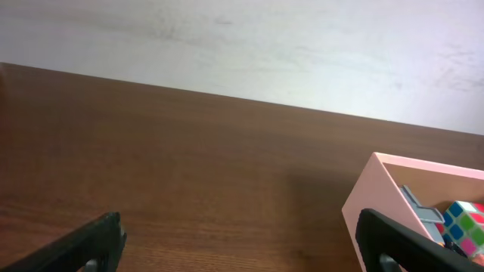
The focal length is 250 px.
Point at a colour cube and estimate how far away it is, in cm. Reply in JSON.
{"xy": [461, 230], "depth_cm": 29.4}
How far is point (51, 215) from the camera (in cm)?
26.5
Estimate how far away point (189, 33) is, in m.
0.553
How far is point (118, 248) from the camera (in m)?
0.092
